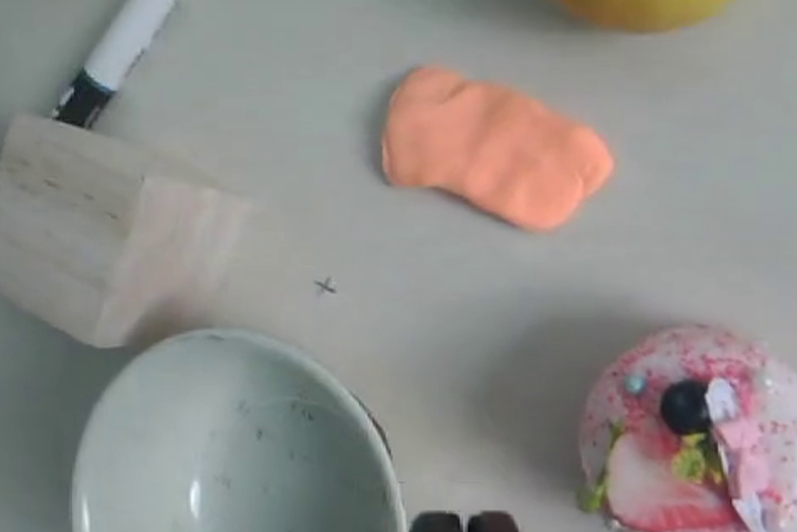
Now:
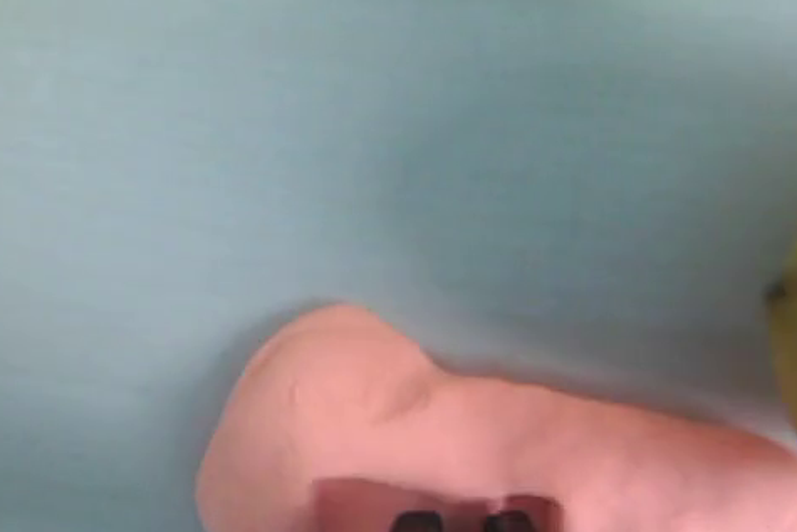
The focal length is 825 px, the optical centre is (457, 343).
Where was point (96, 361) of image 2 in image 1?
[309, 7]
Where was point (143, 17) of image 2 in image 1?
out of view
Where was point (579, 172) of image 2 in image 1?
out of view
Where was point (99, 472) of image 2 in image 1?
[300, 57]
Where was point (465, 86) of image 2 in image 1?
out of view
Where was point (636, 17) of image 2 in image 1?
out of view
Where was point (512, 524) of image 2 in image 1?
on the gripper
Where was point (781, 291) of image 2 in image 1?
out of view
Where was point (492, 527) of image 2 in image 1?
on the gripper
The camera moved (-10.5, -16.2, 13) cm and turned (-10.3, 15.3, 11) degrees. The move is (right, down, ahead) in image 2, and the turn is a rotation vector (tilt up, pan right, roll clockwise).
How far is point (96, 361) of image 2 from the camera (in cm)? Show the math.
Same point in image 1: (309, 7)
Lens distortion: small
Without the rotation = (309, 7) rotated by (10.3, -15.3, -11) degrees = (-59, -164)
Disparity in y = -164 - 361 = -525 px
Pixels from centre = -164 - 343 = -507 px
Depth = (focal length · move down - pixels from centre · move ahead) / disparity = (825 · (-16.2) - (-507) · 13) / (-525) = (-13365 - (-6591)) / (-525) = -6774 / (-525) = 12.9 cm
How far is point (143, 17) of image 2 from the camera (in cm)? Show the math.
Same point in image 1: out of view, so can't triangulate
Depth by eye ≈ 11.8 cm
